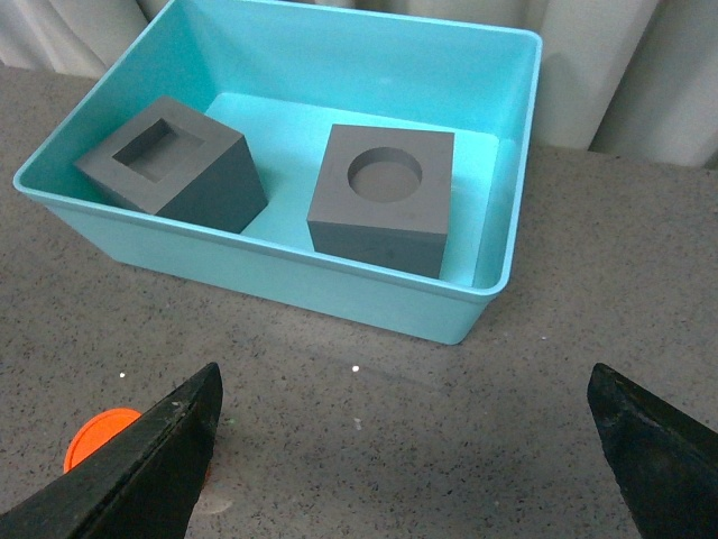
Input: I'd like the distance from the camera to pixel (233, 284).
Output: 337 mm
Input: Can you tell how far pixel (595, 162) is from the camera?
Output: 406 mm
Input: How much farther than pixel (479, 354) is pixel (217, 67) from the camera?
Output: 133 mm
Input: Pixel (595, 162) to pixel (236, 340), how far?
Output: 351 mm
